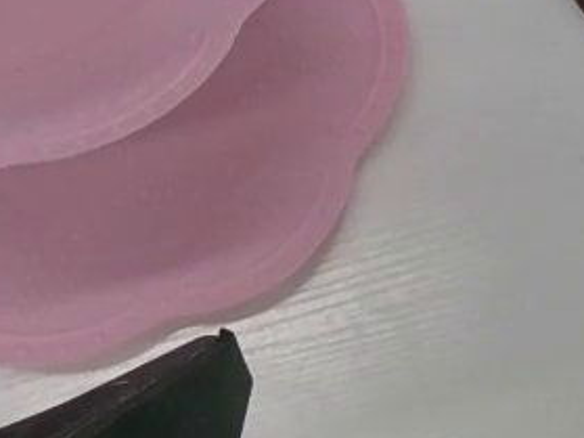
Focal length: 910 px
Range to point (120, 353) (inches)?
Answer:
14.8 in.
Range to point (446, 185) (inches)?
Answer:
15.2 in.
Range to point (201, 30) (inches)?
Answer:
10.7 in.
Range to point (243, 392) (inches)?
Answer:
6.2 in.
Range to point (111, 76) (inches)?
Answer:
10.8 in.
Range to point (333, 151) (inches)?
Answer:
14.9 in.
